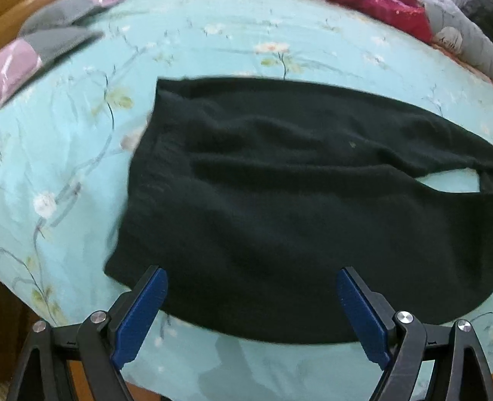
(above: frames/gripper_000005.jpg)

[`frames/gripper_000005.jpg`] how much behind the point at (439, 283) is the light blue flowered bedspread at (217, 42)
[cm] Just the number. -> 18.8
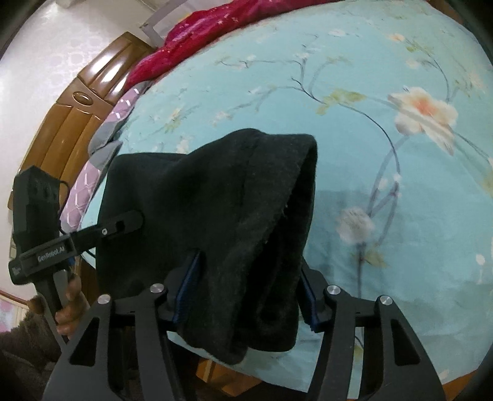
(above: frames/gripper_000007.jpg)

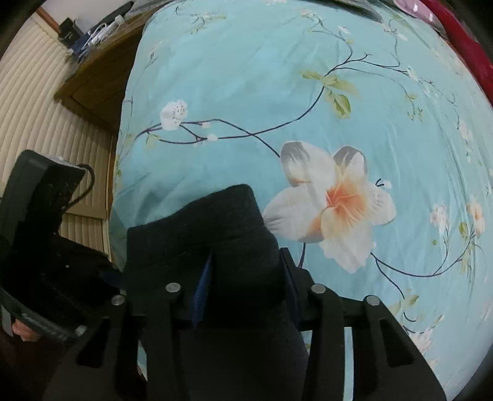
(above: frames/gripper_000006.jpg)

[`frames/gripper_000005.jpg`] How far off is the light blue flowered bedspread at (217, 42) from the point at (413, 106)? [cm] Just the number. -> 34.7
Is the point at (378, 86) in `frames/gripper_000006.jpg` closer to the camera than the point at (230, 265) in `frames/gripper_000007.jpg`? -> No.
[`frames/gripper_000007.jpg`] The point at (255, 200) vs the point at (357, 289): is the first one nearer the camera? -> Yes.
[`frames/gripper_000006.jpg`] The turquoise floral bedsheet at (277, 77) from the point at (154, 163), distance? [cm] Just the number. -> 14.3
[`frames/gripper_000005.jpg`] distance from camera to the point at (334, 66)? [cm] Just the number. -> 33.3
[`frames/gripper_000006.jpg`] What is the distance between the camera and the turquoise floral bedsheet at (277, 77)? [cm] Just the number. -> 15.5
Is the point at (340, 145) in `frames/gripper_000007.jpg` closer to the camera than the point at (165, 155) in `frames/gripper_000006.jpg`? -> No.
